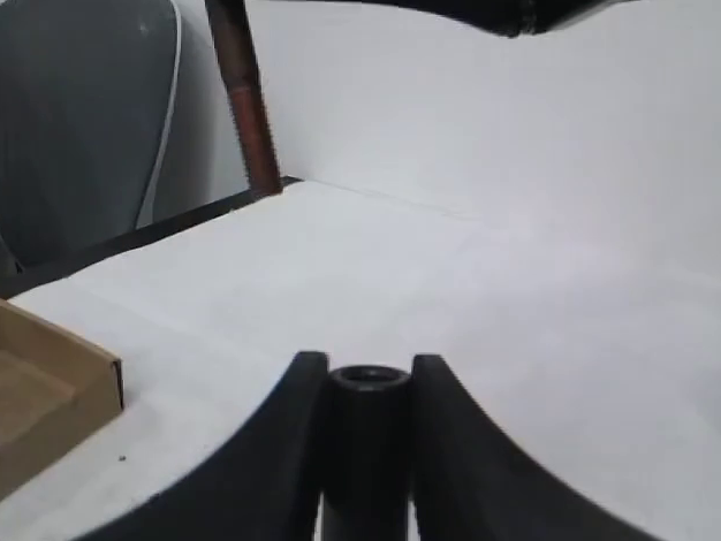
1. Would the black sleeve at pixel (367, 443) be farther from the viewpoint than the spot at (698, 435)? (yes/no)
no
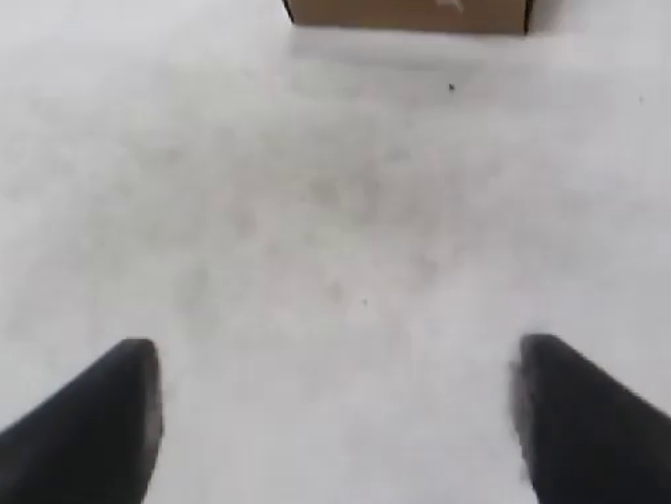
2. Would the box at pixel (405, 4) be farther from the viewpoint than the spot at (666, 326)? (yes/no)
yes
